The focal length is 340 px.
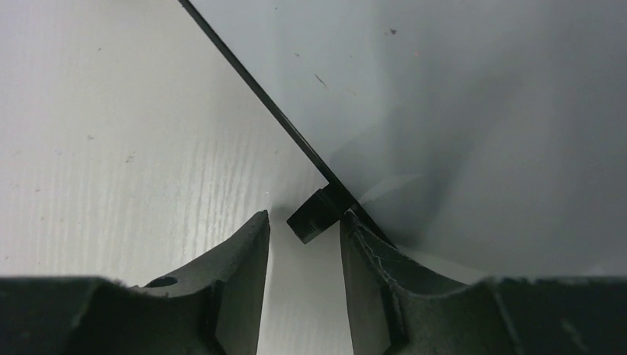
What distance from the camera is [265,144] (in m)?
0.16

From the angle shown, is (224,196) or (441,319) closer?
(441,319)

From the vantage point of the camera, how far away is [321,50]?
0.16 metres

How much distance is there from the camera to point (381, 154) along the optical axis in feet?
0.51

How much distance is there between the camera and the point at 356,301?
0.10m

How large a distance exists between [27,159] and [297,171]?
5.37 inches

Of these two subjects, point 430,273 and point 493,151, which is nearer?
point 430,273

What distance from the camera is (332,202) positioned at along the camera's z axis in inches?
6.04

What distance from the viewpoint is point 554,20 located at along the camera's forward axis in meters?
0.15

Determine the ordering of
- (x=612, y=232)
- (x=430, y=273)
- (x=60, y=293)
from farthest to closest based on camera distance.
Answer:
(x=612, y=232) → (x=430, y=273) → (x=60, y=293)

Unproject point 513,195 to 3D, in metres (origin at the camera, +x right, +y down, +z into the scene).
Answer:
(0.090, 0.008, 0.152)

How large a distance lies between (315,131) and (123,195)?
99 mm

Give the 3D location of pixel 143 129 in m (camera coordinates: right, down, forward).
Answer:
(-0.083, -0.023, 0.161)

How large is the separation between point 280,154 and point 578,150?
133 millimetres

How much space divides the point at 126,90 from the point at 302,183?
0.10 meters

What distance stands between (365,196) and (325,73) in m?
0.06

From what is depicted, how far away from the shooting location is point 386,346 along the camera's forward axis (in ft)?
0.21

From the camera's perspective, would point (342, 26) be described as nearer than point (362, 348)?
No

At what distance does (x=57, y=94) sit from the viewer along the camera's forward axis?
6.45 inches

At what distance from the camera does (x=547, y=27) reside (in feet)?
0.49

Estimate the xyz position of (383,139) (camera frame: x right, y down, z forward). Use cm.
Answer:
(3.2, -1.7, 15.5)

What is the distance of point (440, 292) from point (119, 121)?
162mm

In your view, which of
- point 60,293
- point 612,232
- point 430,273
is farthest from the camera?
point 612,232
